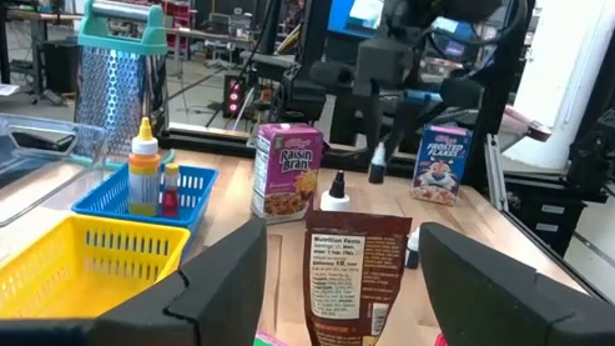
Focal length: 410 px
| depth reading for point column 608, row 1 | 104.4 inches |
| estimated 3D distance, point column 377, row 71 to point column 588, row 6 | 123.1 inches |
| camera depth of point column 377, row 71 | 17.1 inches |
| Euclidean distance point column 43, row 71 to point column 608, row 1 | 169.7 inches |
| lens-to-point column 297, row 226 distance | 21.9 inches |
| camera range to point column 292, row 276 | 17.6 inches |
| point column 588, row 6 z-depth | 107.5 inches |
| camera-to-point column 43, row 71 distance | 132.5 inches |
